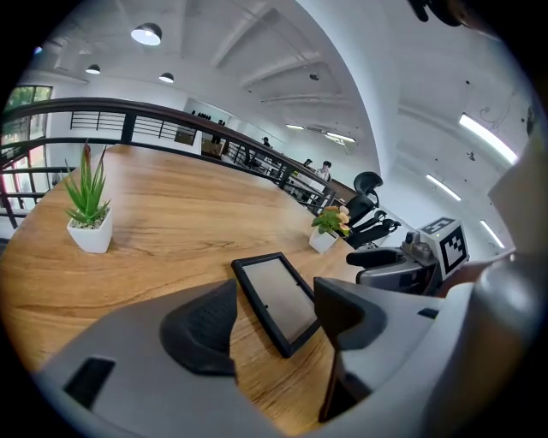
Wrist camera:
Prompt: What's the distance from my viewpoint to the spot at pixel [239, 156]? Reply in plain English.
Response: The camera is separated from the spot at pixel [239, 156] by 4.51 m.

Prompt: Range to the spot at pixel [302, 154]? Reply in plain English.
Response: From the lens, the spot at pixel [302, 154] is about 5.31 m away.

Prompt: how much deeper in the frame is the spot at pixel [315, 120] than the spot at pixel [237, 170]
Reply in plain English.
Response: In this image, the spot at pixel [315, 120] is behind the spot at pixel [237, 170] by roughly 3.27 m.

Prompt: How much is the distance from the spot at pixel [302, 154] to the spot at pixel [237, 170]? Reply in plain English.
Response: The segment joining the spot at pixel [302, 154] and the spot at pixel [237, 170] has a length of 5.40 m.

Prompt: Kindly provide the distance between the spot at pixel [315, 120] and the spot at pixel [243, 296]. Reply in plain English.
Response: The distance from the spot at pixel [315, 120] to the spot at pixel [243, 296] is 5.69 m.

